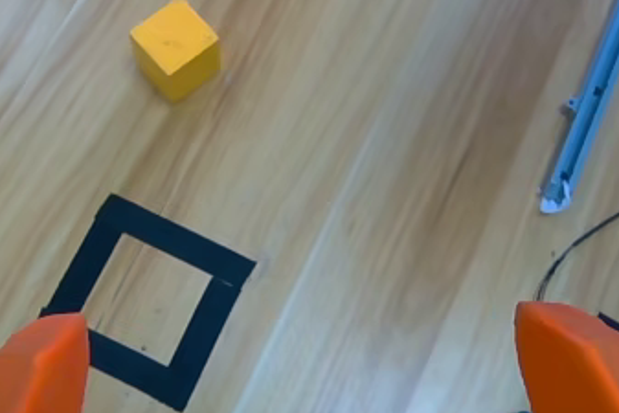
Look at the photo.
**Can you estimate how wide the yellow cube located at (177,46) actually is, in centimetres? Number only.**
4.9

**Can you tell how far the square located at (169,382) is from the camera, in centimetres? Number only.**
42.8

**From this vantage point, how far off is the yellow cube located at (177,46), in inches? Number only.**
17.2

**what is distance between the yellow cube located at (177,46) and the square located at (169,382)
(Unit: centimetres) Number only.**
20.2

